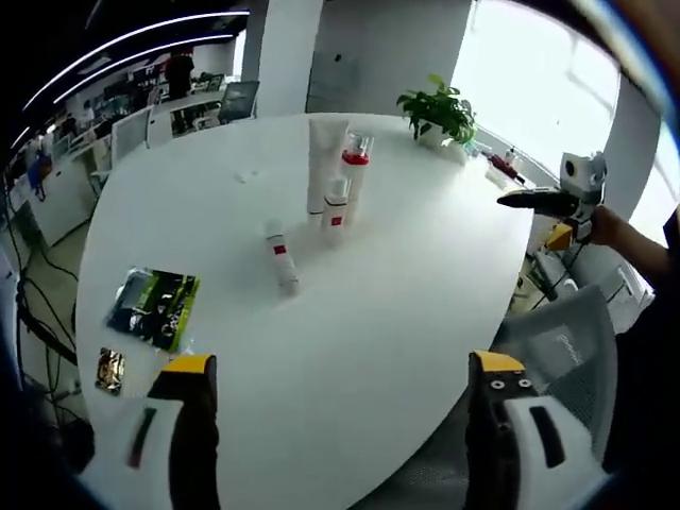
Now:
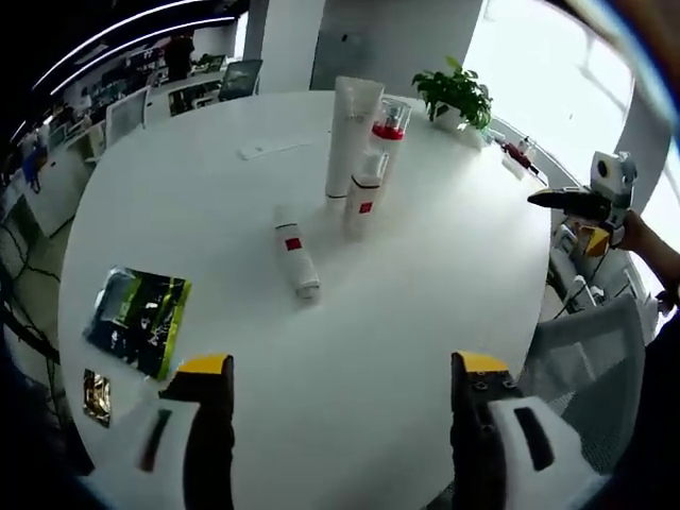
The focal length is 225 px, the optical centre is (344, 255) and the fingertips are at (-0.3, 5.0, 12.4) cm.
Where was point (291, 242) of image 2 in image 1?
[278, 248]
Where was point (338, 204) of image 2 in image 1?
[316, 219]
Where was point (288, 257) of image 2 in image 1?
[275, 261]
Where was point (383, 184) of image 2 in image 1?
[350, 201]
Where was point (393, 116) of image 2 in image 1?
[359, 145]
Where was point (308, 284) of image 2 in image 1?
[292, 283]
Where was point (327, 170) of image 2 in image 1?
[307, 192]
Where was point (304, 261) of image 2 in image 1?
[288, 264]
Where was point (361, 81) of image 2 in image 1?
[335, 115]
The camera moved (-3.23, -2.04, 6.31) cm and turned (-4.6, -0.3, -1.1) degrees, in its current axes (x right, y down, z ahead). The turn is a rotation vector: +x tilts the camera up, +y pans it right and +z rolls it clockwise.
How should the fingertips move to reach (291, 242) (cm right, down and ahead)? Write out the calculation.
Same point in image 1: (278, 248)
Lens distortion: too large to triangulate
Depth by eye ≈ 23.4 cm
Right of the camera = (x - centre x) * depth / focal length = (291 - 344) * 23.4 / 225 = -5.5 cm
Down from the camera = (y - centre y) * depth / focal length = (242 - 255) * 23.4 / 225 = -1.4 cm
Offset = (right, down, depth) - fingertips = (-5.5, -1.4, 23.4) - (-0.3, 5.0, 12.4) = (-5.2, -6.4, 11.0) cm
Between the fingers? no
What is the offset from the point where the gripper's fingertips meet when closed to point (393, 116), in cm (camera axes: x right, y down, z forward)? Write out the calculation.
Same point in image 1: (359, 145)
Lens distortion: too large to triangulate
Depth by eye ≈ 23.2 cm
Right of the camera ≈ 6.1 cm
Down from the camera ≈ -17.0 cm
Offset = (right, down, depth) - fingertips = (6.1, -17.0, 23.2) - (-0.3, 5.0, 12.4) = (6.4, -22.0, 10.8) cm
Between the fingers? no
